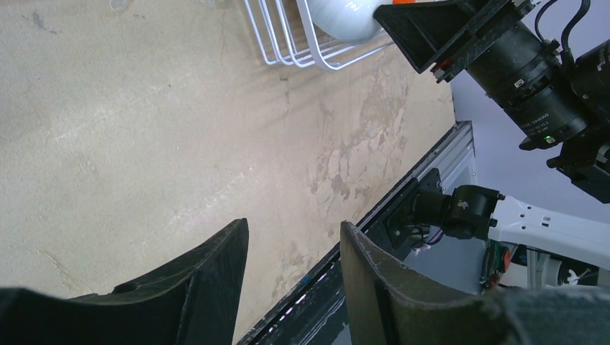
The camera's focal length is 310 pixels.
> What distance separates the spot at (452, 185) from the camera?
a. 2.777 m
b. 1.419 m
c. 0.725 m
c
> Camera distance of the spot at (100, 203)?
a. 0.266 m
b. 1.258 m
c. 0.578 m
a
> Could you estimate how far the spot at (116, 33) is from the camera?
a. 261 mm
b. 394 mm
a
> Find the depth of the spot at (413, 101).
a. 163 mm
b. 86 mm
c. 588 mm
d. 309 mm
c
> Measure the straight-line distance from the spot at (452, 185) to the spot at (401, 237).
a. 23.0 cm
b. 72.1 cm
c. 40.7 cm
a
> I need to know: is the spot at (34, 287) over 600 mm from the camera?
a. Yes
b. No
b
